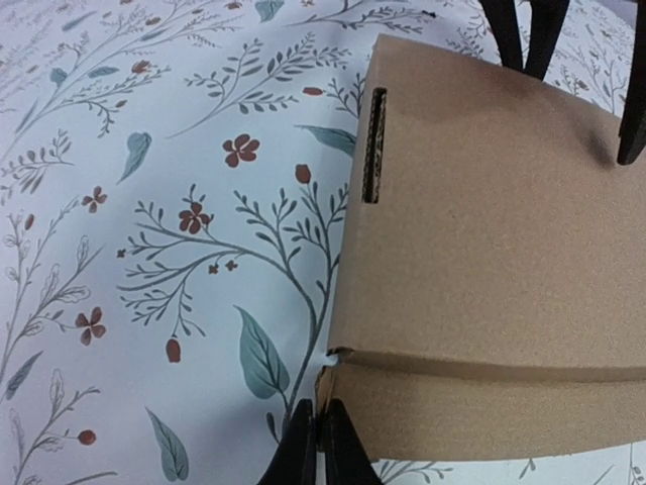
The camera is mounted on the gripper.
Operator: Range to pixel (498, 219)? No need to be exact.
Robot: ~4 inches
Operator: Seen from the camera, which is farther off, pixel (160, 40) or pixel (551, 296)?
Robot: pixel (160, 40)
Operator: how far is pixel (551, 296) from pixel (400, 109) in real life
No need to be exact.
Robot: ~3 inches
Operator: From the camera's point of view, is pixel (400, 109) more than 9 inches away?
Robot: no
Operator: how far pixel (160, 40) from pixel (296, 453)
No need to be exact.
Robot: ~9 inches
